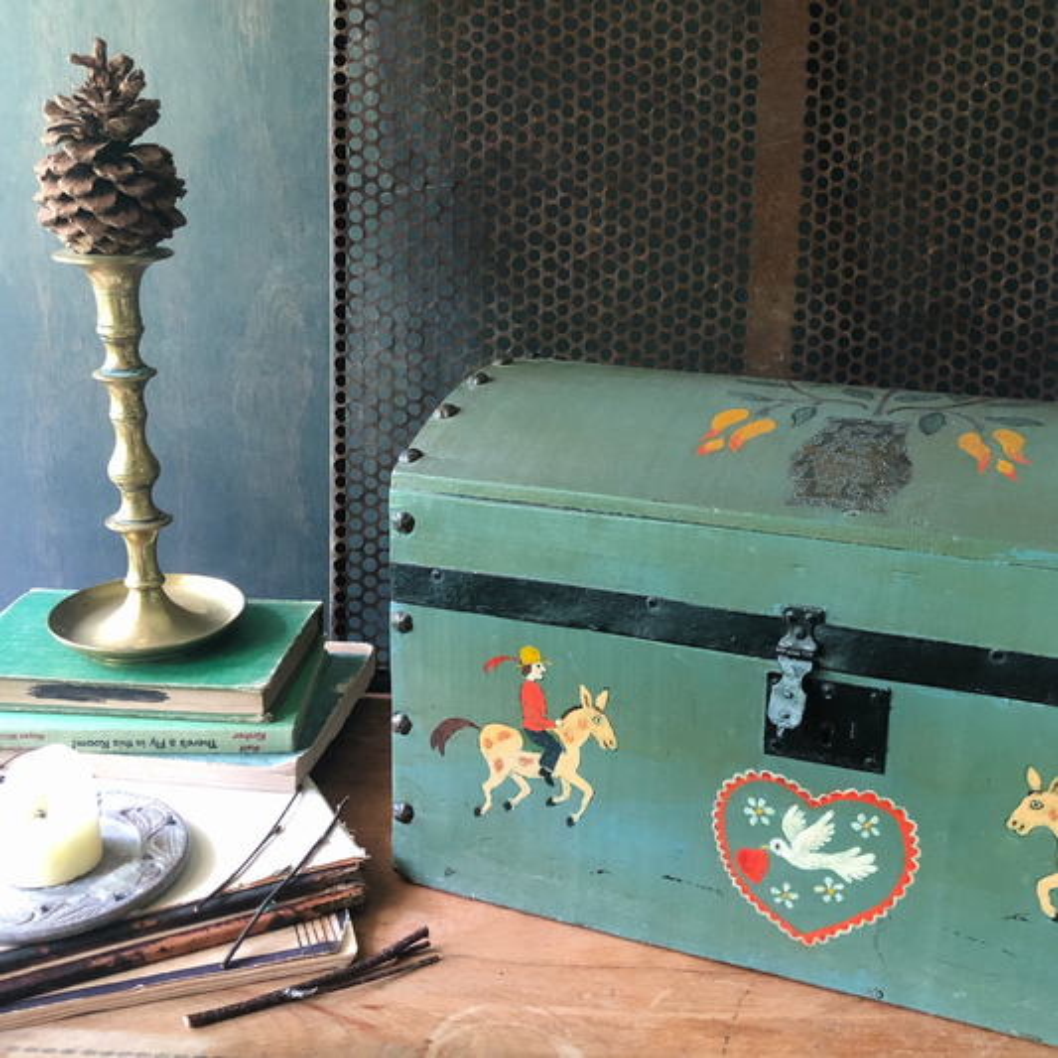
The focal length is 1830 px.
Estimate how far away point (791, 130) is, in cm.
108.6
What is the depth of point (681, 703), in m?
0.937
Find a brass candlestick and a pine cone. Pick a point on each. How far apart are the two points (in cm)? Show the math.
Brass candlestick: pixel (139, 523), depth ≈ 108.0 cm
Pine cone: pixel (106, 163), depth ≈ 100.0 cm
Difference in the image plane ≈ 19.6 cm
Depth difference = 108.0 − 100.0 = 8.0 cm
Total distance = √(difference in the image plane² + depth difference²) = √(19.6² + 8.0²) = 21.2 cm
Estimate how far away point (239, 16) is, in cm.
116.1
